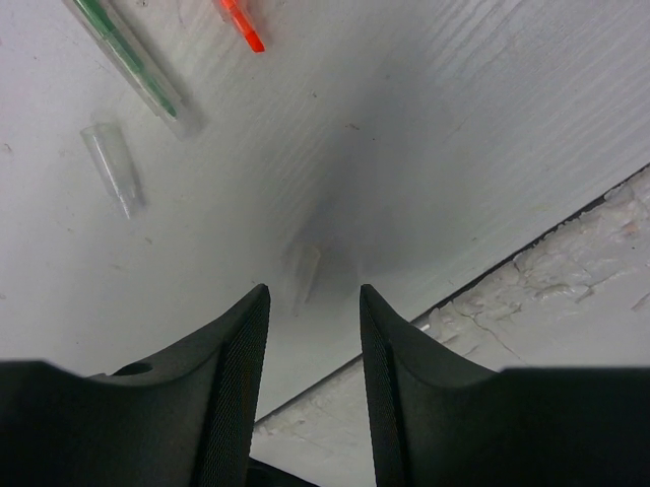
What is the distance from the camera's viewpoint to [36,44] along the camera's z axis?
0.383ft

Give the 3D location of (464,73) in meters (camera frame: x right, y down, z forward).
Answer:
(0.038, -0.049, 0.111)

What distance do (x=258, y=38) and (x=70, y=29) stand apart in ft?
0.186

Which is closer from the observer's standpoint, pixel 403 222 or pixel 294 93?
pixel 294 93

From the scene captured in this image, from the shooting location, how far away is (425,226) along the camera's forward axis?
14.2 centimetres

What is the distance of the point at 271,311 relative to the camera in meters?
0.175

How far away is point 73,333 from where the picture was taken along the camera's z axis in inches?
7.82

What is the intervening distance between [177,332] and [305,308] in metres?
0.067

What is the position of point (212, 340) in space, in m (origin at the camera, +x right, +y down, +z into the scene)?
(-0.028, 0.022, 0.093)

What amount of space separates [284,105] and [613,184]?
10.8 centimetres

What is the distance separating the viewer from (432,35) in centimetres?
10.6

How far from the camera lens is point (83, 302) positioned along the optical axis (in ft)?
0.603

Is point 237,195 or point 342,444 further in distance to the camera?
point 342,444

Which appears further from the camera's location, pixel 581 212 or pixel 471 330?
pixel 471 330

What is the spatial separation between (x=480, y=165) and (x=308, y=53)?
0.208ft

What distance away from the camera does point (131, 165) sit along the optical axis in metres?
0.138

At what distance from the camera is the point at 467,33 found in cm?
10.5
